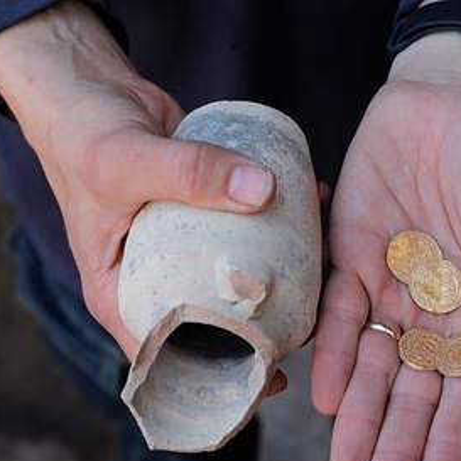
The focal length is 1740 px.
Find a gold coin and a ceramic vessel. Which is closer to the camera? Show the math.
Gold coin: at (438, 287), depth: about 64.0 cm
Ceramic vessel: at (220, 287), depth: about 57.1 cm
Depths: 57.1 < 64.0
Answer: ceramic vessel
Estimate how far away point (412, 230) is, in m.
0.655
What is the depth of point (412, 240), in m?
0.650
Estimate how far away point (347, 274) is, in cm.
63.7
